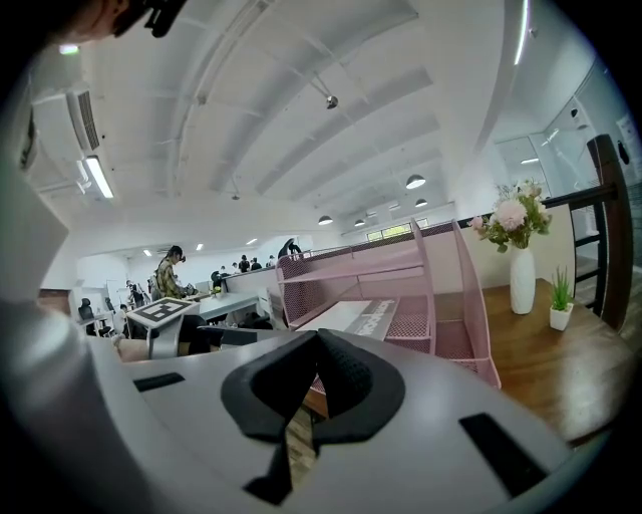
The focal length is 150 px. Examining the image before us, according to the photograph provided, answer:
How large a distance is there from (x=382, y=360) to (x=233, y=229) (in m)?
5.203

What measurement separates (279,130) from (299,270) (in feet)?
11.608

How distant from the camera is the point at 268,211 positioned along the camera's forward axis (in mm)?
5070

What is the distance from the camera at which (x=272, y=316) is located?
1.230 meters

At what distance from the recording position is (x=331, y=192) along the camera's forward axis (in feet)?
17.415

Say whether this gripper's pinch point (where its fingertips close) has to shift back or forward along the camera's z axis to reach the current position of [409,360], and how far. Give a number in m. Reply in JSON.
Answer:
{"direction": "back", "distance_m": 0.049}

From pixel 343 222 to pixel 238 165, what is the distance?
4.656m

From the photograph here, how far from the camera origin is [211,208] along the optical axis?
151.74 inches

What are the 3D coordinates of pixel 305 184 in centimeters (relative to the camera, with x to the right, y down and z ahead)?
(-46.7, -232.1, 473.3)

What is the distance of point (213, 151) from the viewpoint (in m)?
2.415

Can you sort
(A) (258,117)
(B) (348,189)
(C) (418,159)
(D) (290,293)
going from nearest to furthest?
(D) (290,293)
(A) (258,117)
(C) (418,159)
(B) (348,189)

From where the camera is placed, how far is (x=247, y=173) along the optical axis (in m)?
3.601

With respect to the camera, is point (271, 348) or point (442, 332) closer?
point (271, 348)

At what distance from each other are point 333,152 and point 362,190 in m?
2.120

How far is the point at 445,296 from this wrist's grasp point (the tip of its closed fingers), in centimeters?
67.1

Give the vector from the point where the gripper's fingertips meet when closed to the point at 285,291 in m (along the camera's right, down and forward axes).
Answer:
(-0.055, 0.015, 0.159)

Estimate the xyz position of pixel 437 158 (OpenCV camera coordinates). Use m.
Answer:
(3.734, -3.037, 3.570)

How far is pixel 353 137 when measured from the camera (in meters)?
3.063

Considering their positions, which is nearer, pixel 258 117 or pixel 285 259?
pixel 285 259

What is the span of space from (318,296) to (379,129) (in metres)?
4.116

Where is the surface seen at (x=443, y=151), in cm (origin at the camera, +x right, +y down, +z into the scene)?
(370.1, -307.4, 321.4)

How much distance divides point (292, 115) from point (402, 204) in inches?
199.78

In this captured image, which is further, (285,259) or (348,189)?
(348,189)

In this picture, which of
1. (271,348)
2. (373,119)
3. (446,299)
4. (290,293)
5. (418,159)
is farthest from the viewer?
(418,159)

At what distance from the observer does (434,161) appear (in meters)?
3.688

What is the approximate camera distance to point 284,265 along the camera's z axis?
27.9cm

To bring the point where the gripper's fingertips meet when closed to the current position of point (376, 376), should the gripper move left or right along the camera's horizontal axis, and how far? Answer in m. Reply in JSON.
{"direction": "right", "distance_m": 0.031}
